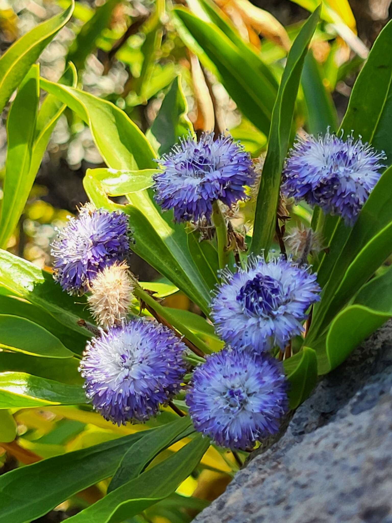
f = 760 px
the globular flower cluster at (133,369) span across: 0.019m
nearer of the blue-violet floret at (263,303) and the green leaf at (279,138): The blue-violet floret
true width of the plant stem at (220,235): 0.002m
